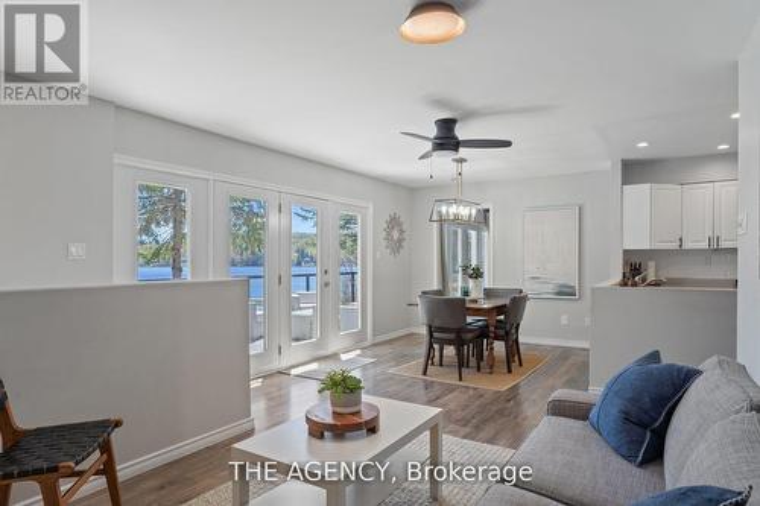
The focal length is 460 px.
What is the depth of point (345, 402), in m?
2.133
